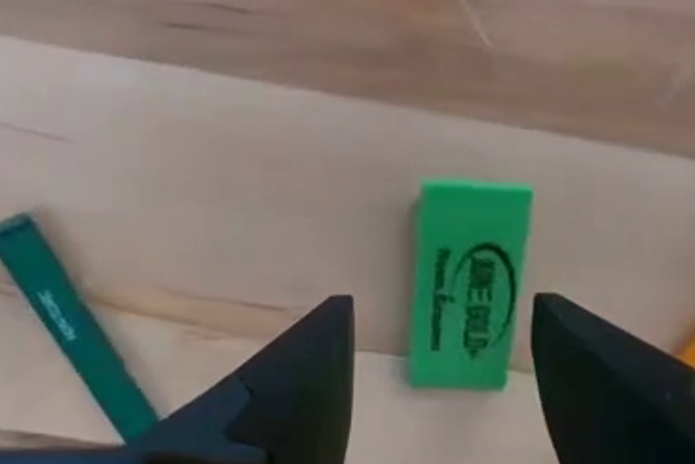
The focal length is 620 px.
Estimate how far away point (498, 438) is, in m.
0.142
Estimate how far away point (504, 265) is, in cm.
11.4
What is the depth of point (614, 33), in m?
0.103
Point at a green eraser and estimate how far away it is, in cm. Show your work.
Pixel: (468, 284)
Endpoints: (410, 282), (520, 289)
Size in the image = sqrt((520 - 410)^2 + (289 - 282)^2) = 110 px
Physical size ≈ 2.1 cm
Distance = focal length * physical size / size in the image = 620 * 2.1 / 110 = 11.8 cm
